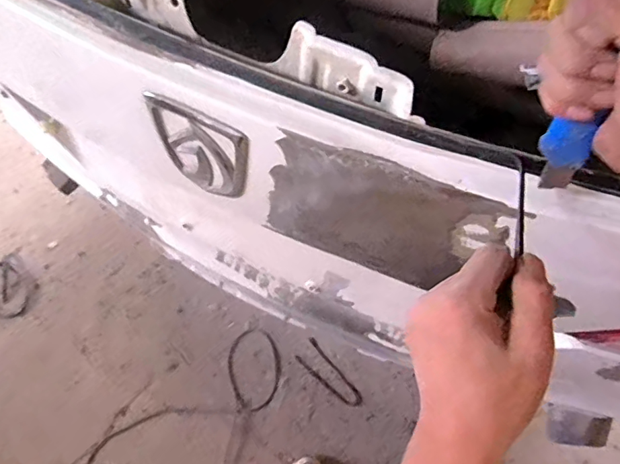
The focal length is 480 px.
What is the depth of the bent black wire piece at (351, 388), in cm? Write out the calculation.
Edges: (308, 340), (363, 399)
Actual size ≈ 24.0 cm
Size in pixels = √((363 - 308)² + (399 - 340)²) = 81 px
Depth = focal length × actual size / size in pixels = 480 × 24.0 / 81 = 142.2 cm
